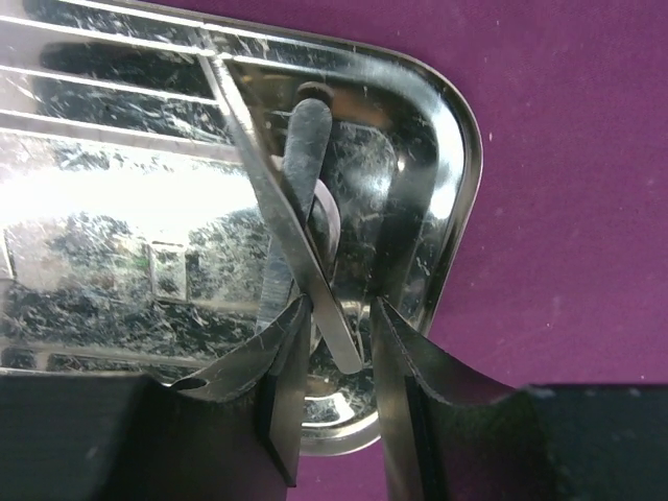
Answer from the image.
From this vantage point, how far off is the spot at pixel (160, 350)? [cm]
The camera is separated from the spot at pixel (160, 350) by 16.2 cm.

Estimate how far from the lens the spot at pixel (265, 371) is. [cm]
The image puts the spot at pixel (265, 371) at a depth of 8.0 cm.

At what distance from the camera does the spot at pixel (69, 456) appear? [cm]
From the lens, the spot at pixel (69, 456) is about 3.0 cm away.

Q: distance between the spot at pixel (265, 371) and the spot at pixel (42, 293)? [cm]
Taking depth into account, the spot at pixel (265, 371) and the spot at pixel (42, 293) are 11.6 cm apart.

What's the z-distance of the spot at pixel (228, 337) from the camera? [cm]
The spot at pixel (228, 337) has a depth from the camera of 15.9 cm.

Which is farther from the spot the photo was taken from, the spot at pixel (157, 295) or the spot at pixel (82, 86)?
Between the spot at pixel (157, 295) and the spot at pixel (82, 86), the object deeper in the scene is the spot at pixel (157, 295).

